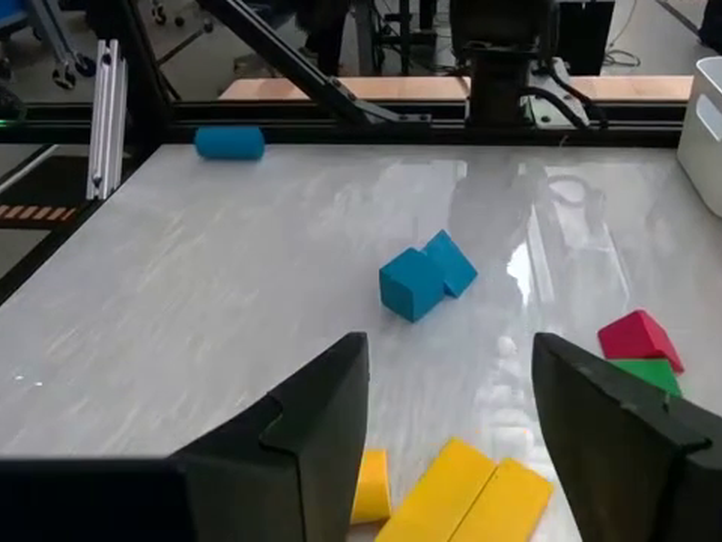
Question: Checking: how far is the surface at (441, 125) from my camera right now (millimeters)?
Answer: 477 mm

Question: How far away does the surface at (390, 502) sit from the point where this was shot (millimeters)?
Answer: 226 mm

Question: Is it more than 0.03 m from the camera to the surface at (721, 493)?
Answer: yes

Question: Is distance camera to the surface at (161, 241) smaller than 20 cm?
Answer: no

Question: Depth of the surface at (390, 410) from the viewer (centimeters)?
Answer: 26.5 cm

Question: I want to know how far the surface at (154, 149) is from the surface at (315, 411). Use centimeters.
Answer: 54.5 cm

